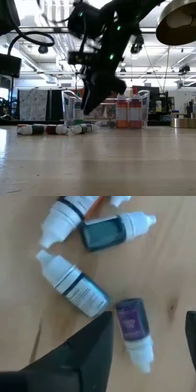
Q1. Less than 40 cm from the camera: is that where the spot at pixel (120, 378) is?
A1. yes

Q2. What is the depth value of the white cap at (140, 352), in cm? Tell me briefly.
A2. 14.4 cm, roughly.

Q3. How far does the camera sit from the dark-banded label at (73, 285), in cm? Tell me briefly.
A3. Roughly 13.2 cm from the viewpoint.

Q4. Looking at this photo, what's the depth of the spot at pixel (61, 358), in cm? Tell me briefly.
A4. Somewhere near 6.6 cm.

Q5. which is deeper the spot at pixel (177, 328) or the spot at pixel (4, 293)
Tell me briefly.
A5. The spot at pixel (177, 328) lies farther out.

Q6. Give me the direct distance from the white cap at (140, 352) to the spot at pixel (16, 238). (in cm) Tell me briefly.
A6. About 9.9 cm apart.

Q7. In this picture, how far from the camera is the spot at pixel (16, 238), in cm? Tell me briefly.
A7. 14.0 cm from the camera.

Q8. Depth to the spot at pixel (102, 280), please. (in cm) Tell me briefly.
A8. Roughly 15.1 cm from the viewpoint.

